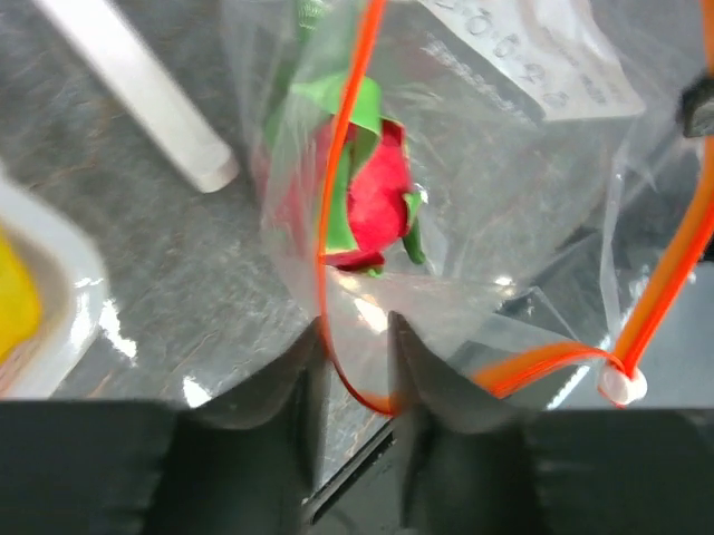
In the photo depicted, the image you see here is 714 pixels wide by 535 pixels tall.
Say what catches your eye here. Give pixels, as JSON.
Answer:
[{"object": "small white slider", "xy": [621, 383]}, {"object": "strip", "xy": [335, 167]}]

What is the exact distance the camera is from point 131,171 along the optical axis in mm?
266

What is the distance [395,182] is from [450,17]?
0.202 meters

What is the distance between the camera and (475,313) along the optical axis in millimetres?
400

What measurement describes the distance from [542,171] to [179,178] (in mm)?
322

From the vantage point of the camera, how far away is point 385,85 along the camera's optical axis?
0.329m

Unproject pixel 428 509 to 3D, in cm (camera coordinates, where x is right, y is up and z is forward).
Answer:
(1.1, -3.9, 7.0)

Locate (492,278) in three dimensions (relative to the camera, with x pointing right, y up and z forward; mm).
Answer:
(120, -8, 405)

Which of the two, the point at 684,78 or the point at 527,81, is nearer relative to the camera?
the point at 527,81

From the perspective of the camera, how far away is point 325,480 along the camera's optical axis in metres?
0.358

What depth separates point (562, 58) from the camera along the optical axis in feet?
1.334

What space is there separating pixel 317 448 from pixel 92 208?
226mm

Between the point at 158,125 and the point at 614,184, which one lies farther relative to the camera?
the point at 614,184

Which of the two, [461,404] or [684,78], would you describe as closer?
[461,404]

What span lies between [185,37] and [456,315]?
0.295 meters

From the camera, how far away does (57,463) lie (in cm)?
3.2

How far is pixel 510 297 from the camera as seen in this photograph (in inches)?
16.46

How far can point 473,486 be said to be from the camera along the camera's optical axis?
0.168 ft
